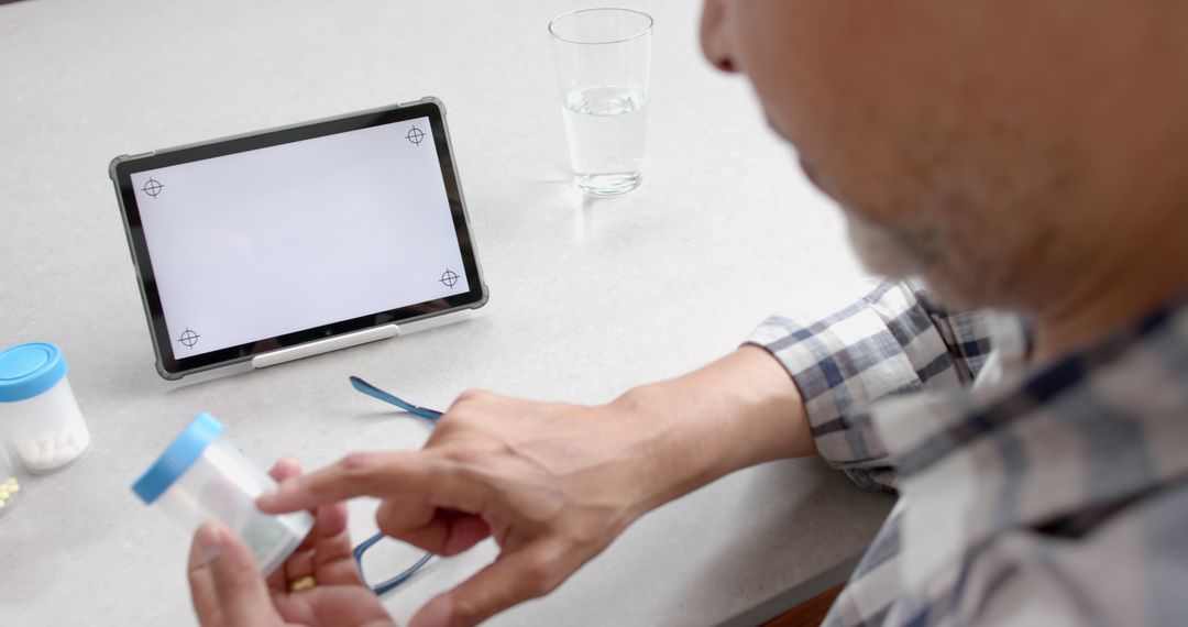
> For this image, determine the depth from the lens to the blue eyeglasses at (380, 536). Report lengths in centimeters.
96.6cm.
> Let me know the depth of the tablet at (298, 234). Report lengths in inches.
42.9in.
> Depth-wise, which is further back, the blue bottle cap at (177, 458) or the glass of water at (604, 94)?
The glass of water.
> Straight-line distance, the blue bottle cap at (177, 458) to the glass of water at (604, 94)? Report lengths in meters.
0.472m.
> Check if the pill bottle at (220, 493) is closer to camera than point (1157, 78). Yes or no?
No.
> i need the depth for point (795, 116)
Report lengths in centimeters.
78.3cm.
